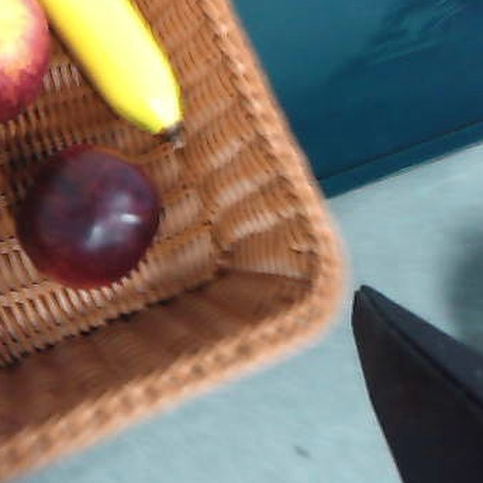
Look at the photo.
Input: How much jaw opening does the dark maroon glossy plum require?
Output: 2.2 in
